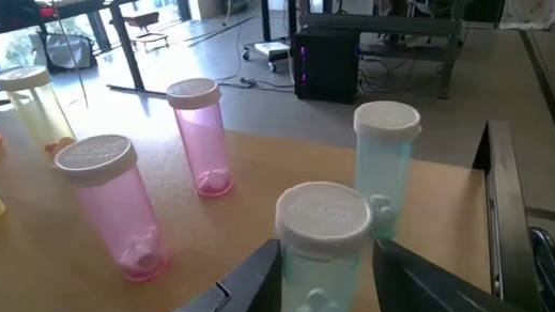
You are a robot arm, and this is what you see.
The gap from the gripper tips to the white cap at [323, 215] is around 2.1 cm.
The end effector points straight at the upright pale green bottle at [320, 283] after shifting 0.5 cm to the left and 0.3 cm down.
